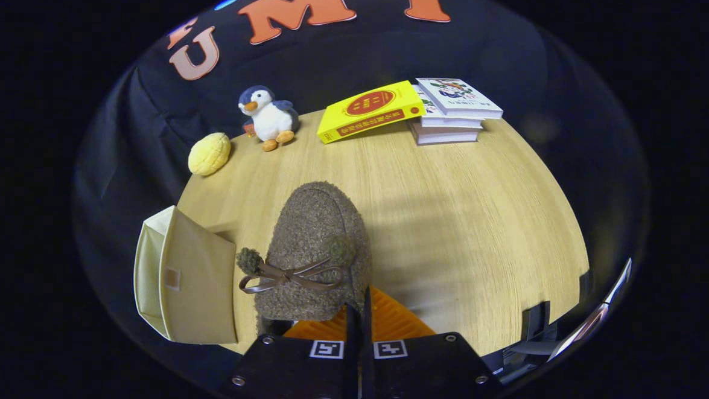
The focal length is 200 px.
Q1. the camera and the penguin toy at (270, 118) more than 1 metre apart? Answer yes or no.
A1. no

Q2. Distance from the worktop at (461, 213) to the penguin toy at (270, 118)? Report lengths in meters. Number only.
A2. 0.538

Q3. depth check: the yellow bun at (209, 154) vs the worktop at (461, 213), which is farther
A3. yellow bun

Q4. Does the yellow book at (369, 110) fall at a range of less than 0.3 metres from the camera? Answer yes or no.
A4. no

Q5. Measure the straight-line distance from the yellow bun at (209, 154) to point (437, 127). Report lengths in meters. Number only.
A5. 0.659

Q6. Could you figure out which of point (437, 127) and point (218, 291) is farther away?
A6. point (437, 127)

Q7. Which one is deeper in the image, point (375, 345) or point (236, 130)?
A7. point (236, 130)

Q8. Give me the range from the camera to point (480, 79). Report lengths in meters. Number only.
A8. 0.478

